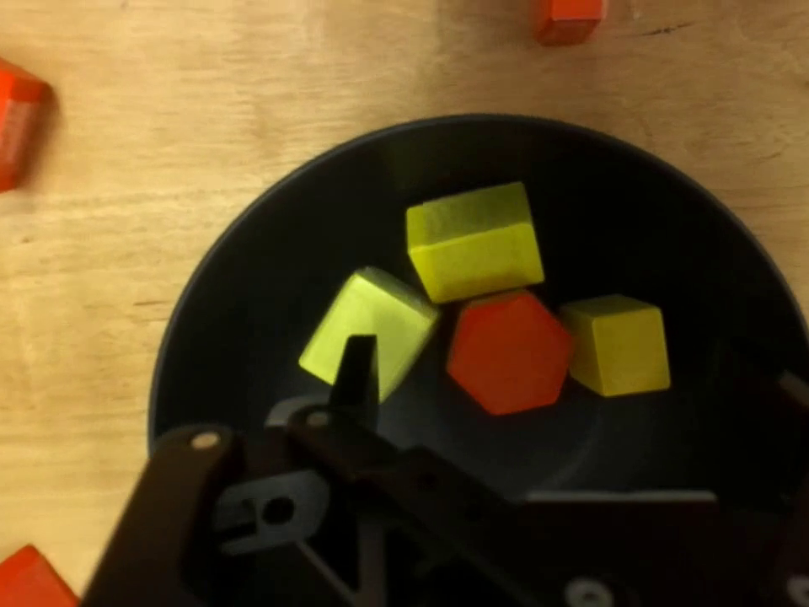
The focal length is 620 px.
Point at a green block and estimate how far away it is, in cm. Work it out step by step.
Position in the image: (378, 308)
Edges: (327, 310), (414, 361)
Size in the image = √((414 - 327)² + (361 - 310)²) = 101 px
True size ≈ 3.0 cm
Distance = focal length × true size / size in the image = 620 × 3.0 / 101 = 18.4 cm
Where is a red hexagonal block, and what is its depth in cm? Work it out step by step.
Position in the image: (509, 357)
Edges: (465, 308), (556, 399)
Size in the image = √((556 - 465)² + (399 - 308)²) = 129 px
True size ≈ 4.0 cm
Distance = focal length × true size / size in the image = 620 × 4.0 / 129 = 19.2 cm
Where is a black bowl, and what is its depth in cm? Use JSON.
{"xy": [640, 237], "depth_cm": 18.3}
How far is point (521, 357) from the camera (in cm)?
18.4
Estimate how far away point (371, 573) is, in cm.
9.8
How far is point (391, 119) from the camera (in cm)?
20.6
